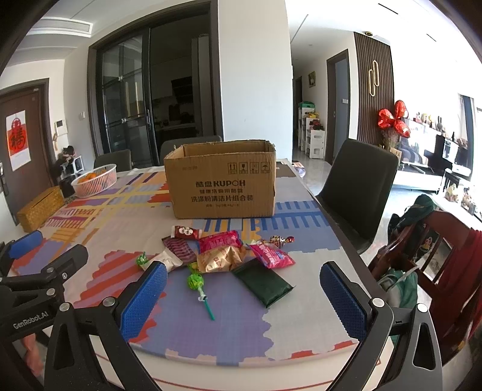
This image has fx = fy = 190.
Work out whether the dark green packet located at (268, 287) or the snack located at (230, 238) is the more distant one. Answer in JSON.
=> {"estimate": "snack"}
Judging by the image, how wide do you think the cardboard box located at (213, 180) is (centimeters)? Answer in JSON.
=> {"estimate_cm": 23.0}
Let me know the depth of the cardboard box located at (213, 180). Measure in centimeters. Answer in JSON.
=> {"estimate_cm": 37.6}
